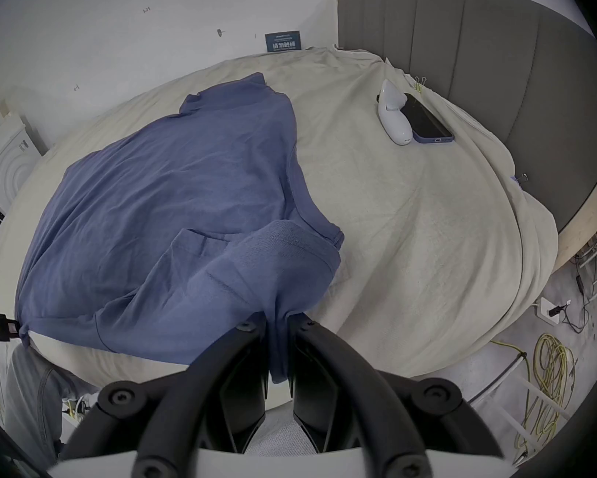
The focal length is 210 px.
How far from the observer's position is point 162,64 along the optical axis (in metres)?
0.666

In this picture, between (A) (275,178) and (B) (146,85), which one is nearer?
(A) (275,178)

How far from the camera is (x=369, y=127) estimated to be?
0.282m

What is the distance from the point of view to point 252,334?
8.3 cm

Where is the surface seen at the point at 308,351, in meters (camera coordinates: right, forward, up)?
(0.004, 0.076, -0.044)

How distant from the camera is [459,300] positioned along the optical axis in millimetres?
157

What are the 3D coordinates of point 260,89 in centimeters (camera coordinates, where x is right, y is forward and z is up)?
(-7.4, 35.5, 30.8)

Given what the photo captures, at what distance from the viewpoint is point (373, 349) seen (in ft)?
0.479

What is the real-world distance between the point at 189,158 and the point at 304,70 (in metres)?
0.429

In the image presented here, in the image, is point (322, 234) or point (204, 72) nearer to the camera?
point (322, 234)

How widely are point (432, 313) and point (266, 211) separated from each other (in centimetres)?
18.5

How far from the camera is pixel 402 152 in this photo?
0.822 feet

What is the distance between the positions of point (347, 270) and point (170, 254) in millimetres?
173

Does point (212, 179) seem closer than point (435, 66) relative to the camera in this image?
Yes

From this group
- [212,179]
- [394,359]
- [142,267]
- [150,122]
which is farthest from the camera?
[150,122]

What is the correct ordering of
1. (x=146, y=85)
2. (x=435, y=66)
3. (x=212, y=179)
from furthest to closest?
(x=146, y=85)
(x=435, y=66)
(x=212, y=179)

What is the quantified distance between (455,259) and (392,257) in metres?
0.071

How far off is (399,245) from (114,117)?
3.282ft

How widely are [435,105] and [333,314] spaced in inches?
16.07

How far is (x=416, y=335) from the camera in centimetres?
14.8

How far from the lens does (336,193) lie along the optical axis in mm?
221

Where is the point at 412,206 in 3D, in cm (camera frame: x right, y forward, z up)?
(12.4, 20.5, 3.3)

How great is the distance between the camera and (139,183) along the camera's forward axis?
9.78 inches
